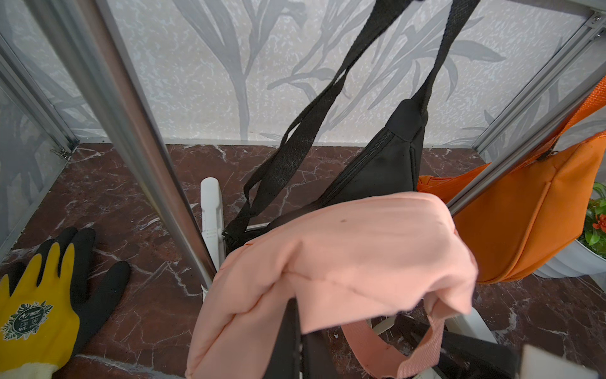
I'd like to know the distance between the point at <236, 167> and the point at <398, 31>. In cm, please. Approximately 45.6 centimetres
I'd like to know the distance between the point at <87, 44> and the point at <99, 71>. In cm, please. Approximately 0.9 centimetres
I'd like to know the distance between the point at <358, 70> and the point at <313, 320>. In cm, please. Approximately 54.5 centimetres
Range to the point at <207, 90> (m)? Approximately 0.473 metres
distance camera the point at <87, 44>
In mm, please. Approximately 76 millimetres
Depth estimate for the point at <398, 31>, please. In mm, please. Approximately 461 millimetres
